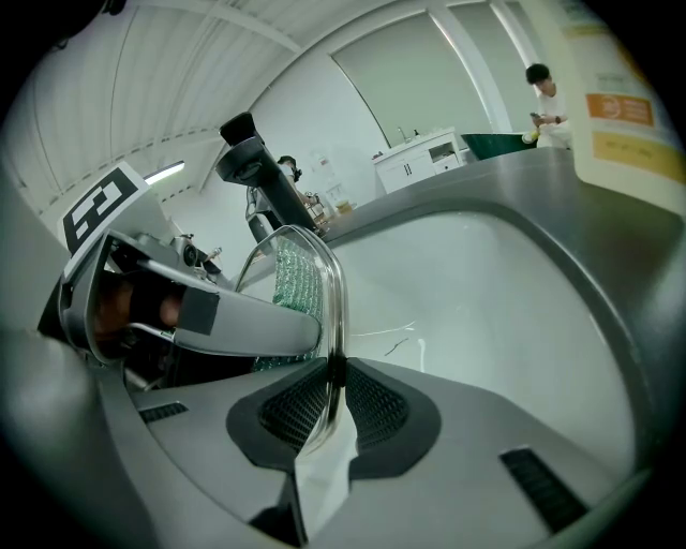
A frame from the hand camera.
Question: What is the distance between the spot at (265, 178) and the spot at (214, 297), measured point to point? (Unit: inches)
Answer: 7.5

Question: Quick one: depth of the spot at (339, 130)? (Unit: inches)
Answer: 68.1

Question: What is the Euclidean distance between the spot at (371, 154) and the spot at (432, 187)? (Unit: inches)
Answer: 92.7

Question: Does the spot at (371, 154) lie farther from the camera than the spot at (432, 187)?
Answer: yes

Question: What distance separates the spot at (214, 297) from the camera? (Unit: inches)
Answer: 2.5

